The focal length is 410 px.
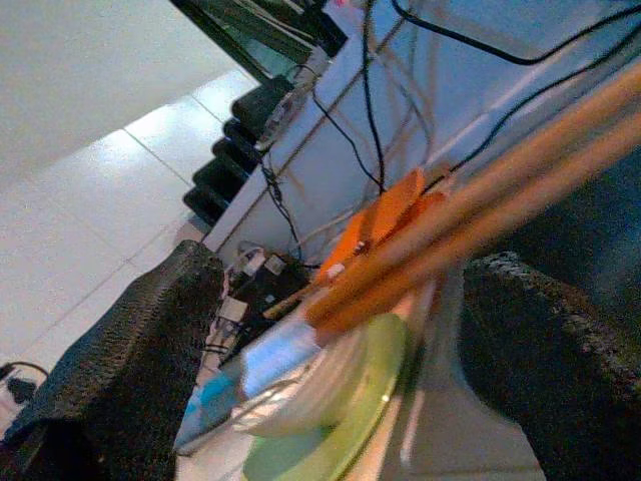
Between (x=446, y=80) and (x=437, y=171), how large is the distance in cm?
13.1

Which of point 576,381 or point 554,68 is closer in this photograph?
point 576,381

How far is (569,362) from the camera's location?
0.07m

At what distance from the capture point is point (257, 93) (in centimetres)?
75.5

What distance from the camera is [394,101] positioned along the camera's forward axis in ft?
1.78

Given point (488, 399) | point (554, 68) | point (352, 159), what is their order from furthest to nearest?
point (352, 159) > point (554, 68) > point (488, 399)

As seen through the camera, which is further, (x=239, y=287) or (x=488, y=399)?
(x=239, y=287)

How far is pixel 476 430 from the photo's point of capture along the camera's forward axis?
0.713 feet

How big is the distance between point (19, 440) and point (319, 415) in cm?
28.2

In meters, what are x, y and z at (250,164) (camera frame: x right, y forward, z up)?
(-0.137, 0.822, 0.144)

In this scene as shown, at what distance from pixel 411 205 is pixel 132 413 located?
0.40 meters

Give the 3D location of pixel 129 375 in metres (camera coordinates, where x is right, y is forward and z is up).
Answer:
(-0.028, 0.060, -0.021)

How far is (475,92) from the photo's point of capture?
0.50 metres

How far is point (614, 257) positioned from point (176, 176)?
36.30 inches

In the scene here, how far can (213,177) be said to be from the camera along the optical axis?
877mm

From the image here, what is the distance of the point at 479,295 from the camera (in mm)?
98

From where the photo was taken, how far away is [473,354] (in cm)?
29.0

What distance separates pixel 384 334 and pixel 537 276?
291mm

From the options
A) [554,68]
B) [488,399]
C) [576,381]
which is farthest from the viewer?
[554,68]

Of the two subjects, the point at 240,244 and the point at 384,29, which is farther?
the point at 240,244

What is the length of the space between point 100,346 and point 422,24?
1.440ft

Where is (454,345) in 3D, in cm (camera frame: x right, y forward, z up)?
(10.0, 29.4, -8.0)

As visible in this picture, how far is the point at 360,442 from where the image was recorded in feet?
0.93
